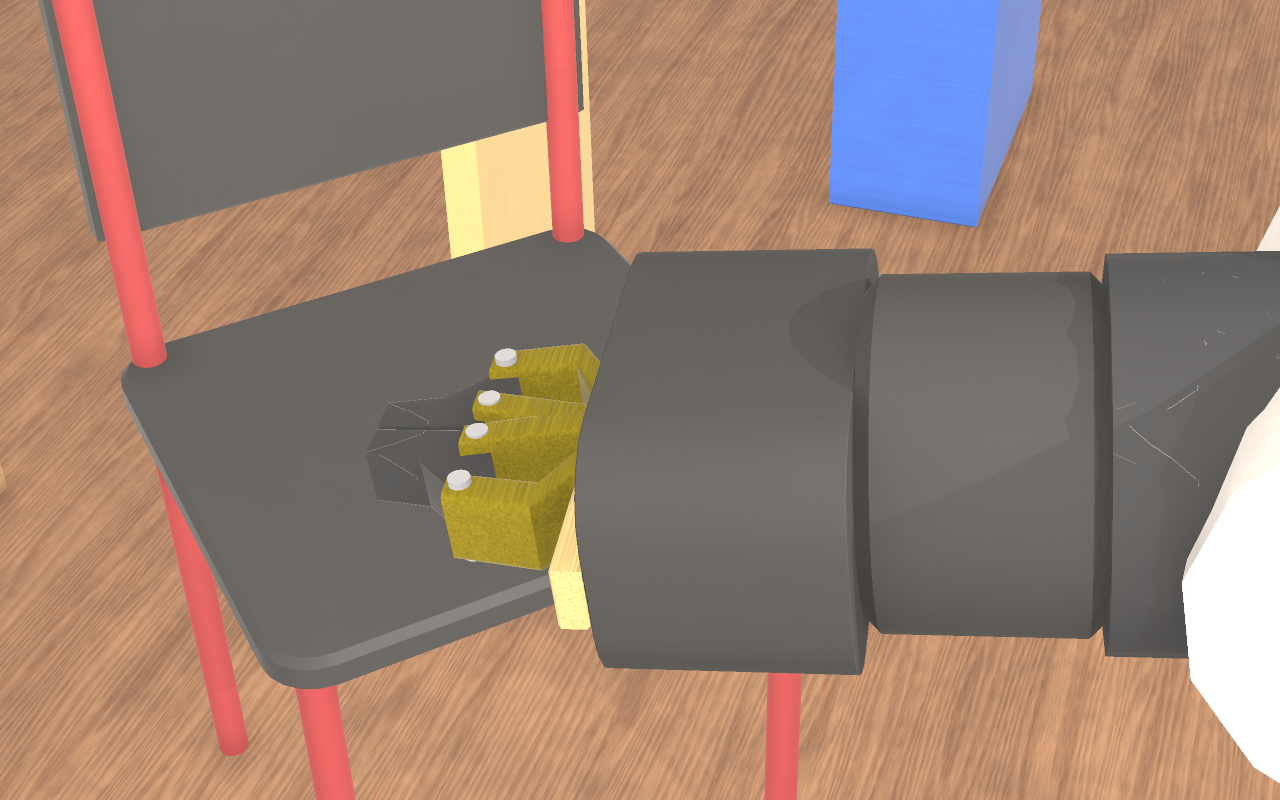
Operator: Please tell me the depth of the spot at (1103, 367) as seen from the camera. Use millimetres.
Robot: 335
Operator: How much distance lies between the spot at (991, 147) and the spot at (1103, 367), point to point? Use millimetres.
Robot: 2256
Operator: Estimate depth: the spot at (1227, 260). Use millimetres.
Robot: 349
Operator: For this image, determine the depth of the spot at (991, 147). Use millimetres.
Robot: 2534
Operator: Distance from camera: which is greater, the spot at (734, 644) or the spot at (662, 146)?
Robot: spot at (662, 146)
